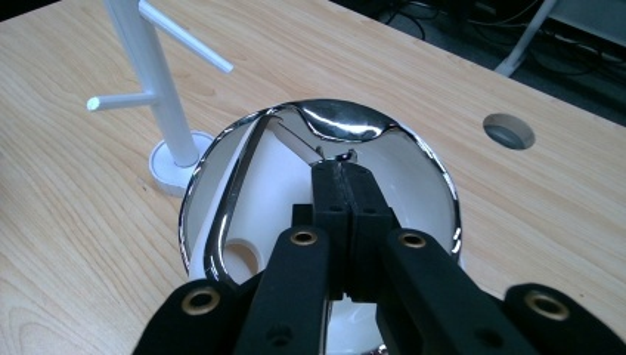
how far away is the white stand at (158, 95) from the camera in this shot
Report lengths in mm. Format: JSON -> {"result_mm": 199}
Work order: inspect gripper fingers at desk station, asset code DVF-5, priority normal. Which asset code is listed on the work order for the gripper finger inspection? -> DVF-5
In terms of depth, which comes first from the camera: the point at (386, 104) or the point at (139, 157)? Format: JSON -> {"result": "point at (139, 157)"}
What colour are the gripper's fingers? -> Black
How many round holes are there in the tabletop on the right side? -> There is one round hole in the tabletop there.
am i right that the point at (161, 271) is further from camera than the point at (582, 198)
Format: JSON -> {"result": false}
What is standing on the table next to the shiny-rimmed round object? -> A white stand with pegs sticking out is next to it.
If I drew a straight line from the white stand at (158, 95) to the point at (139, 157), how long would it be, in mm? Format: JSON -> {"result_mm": 101}
